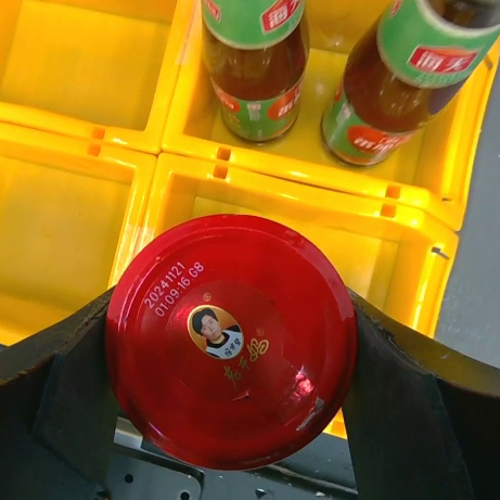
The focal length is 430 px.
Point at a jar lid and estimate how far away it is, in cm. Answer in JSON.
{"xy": [233, 331], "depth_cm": 10.7}
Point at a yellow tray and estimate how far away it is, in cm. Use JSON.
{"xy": [23, 218], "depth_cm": 31.0}
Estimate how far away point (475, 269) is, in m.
0.283
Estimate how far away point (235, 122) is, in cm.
25.7
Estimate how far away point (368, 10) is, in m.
0.241
